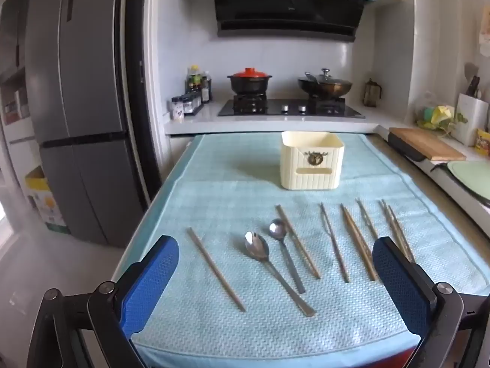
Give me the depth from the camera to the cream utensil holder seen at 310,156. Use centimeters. Looks like 58.7 cm.
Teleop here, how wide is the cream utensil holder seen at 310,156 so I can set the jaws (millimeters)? About 165 mm, judging by the image.
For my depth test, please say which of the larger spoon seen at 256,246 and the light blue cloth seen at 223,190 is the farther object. The light blue cloth is the farther one.
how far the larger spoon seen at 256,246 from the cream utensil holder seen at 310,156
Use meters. Just about 0.274 m.
